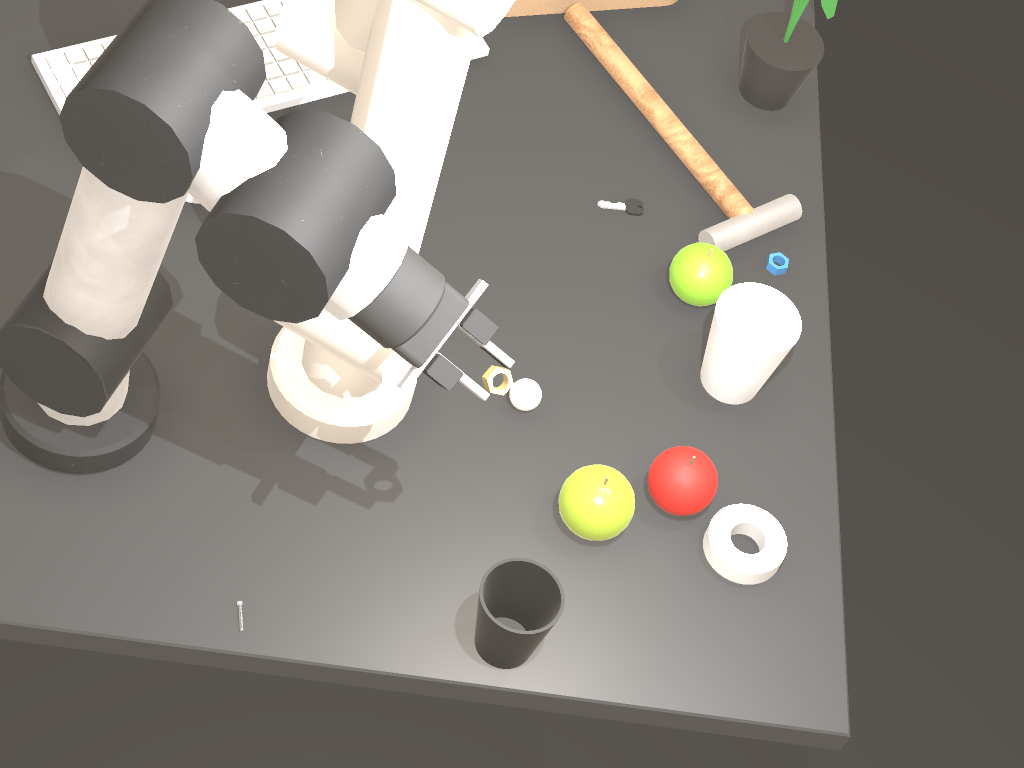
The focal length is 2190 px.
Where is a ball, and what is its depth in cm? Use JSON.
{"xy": [525, 394], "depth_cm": 195.3}
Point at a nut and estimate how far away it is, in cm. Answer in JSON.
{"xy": [779, 260], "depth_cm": 213.3}
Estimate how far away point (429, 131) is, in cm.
163.4
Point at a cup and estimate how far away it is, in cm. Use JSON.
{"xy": [517, 608], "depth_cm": 183.2}
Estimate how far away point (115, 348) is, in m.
1.74
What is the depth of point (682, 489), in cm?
190.0
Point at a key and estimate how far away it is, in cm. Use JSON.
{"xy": [626, 206], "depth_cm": 213.6}
